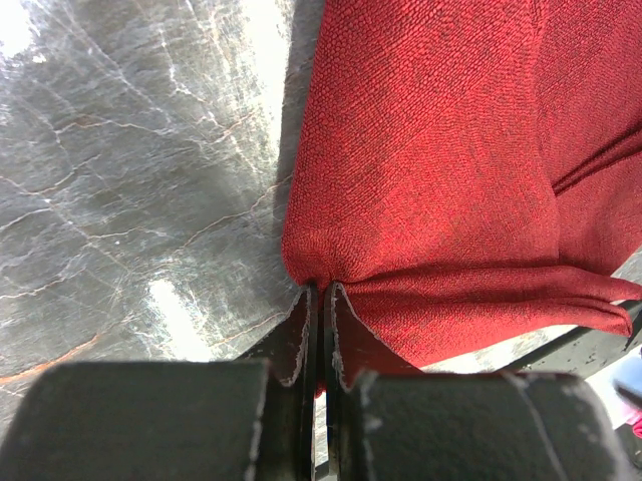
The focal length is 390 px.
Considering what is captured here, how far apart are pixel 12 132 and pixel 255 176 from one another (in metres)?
0.056

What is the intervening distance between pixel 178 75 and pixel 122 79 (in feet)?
0.038

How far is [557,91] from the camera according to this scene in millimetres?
143

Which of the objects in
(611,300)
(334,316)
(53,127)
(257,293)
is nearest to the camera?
(53,127)

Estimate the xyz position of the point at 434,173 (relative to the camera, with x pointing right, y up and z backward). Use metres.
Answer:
(0.038, 0.024, -0.138)

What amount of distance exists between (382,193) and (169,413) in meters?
0.108

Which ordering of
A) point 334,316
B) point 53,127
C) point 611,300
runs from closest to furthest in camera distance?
1. point 53,127
2. point 334,316
3. point 611,300

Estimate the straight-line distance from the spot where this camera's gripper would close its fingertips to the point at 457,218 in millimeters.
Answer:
62

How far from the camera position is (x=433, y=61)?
10.9 cm

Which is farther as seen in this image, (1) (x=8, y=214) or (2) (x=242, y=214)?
(2) (x=242, y=214)

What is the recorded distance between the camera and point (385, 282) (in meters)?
0.158

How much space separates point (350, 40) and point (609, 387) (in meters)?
0.556

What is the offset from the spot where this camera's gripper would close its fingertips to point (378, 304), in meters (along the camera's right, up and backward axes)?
(0.023, -0.007, -0.010)

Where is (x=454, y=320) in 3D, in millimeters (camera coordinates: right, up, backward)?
(57, -35, -174)

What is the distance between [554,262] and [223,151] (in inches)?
7.29

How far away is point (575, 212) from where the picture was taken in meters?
0.196

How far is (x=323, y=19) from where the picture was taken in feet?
0.313

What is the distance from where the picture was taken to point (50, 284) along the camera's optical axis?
10.6 cm

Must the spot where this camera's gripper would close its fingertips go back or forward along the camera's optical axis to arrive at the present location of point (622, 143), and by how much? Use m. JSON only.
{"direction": "forward", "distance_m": 0.031}

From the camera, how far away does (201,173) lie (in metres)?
0.107

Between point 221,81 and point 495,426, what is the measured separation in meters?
0.092

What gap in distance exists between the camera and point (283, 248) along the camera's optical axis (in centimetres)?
13.2

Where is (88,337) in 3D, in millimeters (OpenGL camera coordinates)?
(-74, -30, -122)

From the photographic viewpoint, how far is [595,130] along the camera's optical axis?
168mm

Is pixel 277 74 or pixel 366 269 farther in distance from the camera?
pixel 366 269

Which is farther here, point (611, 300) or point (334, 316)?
point (611, 300)

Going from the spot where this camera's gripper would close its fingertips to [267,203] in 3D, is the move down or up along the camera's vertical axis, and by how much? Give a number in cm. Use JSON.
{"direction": "up", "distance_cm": 3.0}
